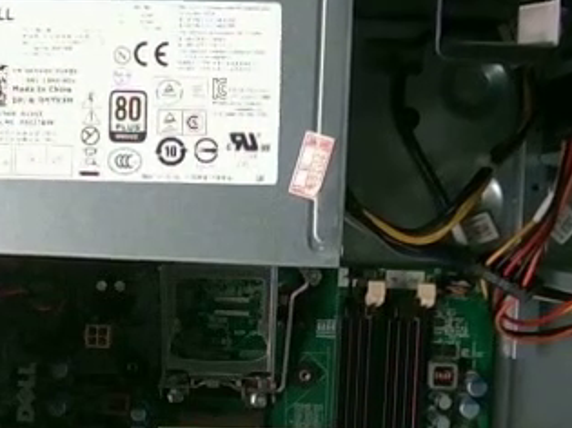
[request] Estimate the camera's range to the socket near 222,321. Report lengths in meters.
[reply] 0.308 meters.
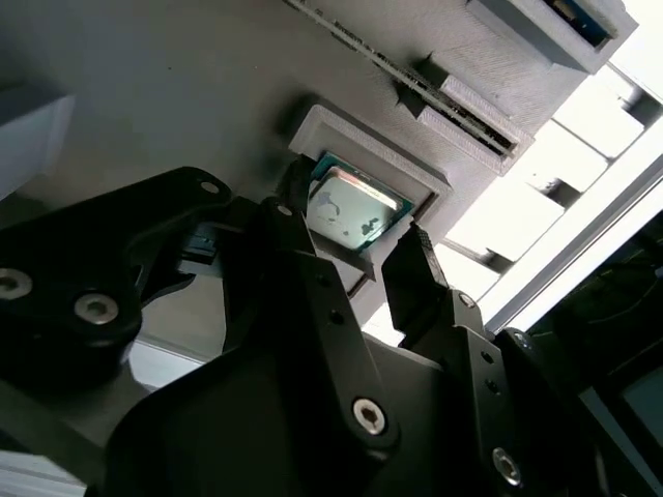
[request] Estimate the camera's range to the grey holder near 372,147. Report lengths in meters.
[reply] 0.138 meters.
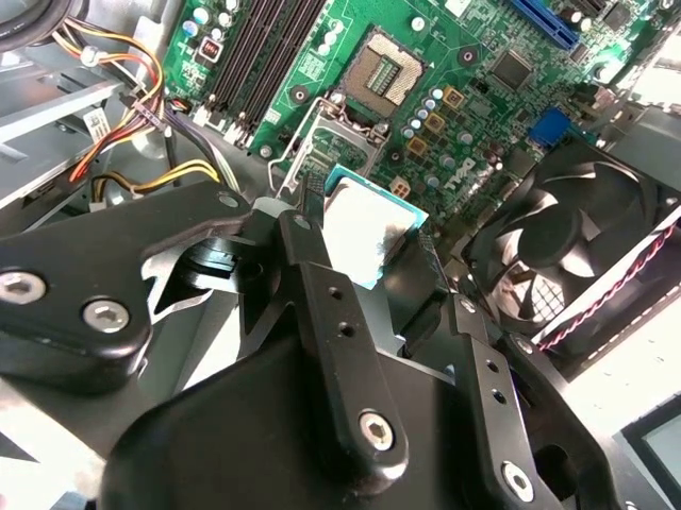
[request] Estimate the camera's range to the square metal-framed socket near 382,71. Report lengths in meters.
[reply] 0.256 meters.
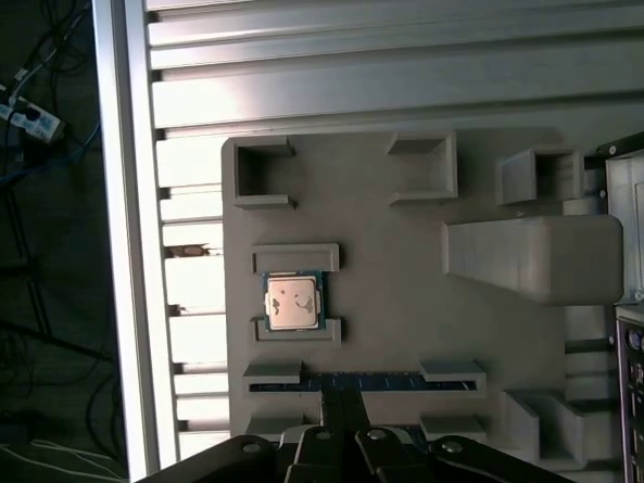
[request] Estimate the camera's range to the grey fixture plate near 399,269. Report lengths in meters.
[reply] 0.277 meters.
